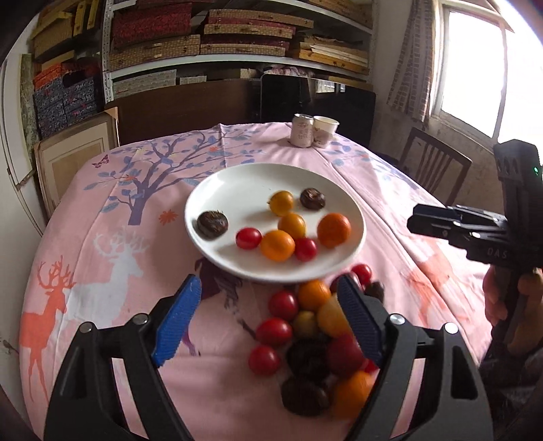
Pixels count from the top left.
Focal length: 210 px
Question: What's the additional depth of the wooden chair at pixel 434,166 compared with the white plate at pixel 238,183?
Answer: 37.5cm

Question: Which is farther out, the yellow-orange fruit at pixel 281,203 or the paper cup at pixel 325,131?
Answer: The paper cup

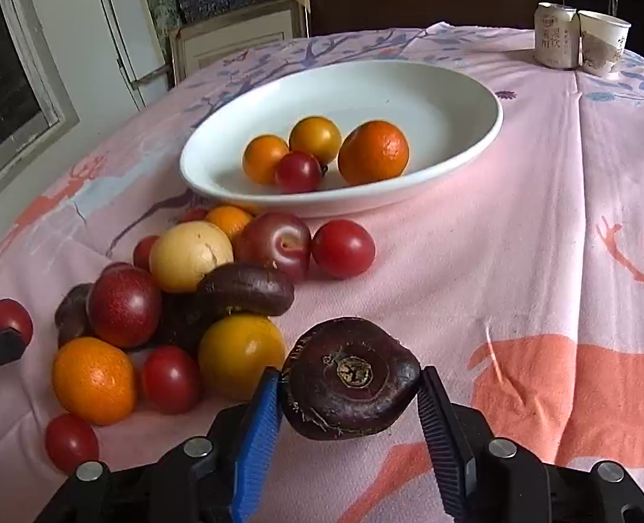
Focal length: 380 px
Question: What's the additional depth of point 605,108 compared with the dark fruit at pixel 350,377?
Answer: 17.0cm

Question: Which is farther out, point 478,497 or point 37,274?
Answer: Point 37,274

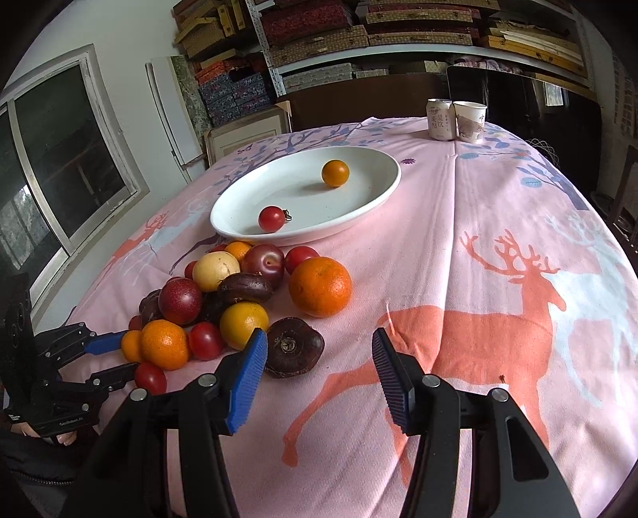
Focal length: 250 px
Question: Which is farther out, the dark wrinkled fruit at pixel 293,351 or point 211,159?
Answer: Point 211,159

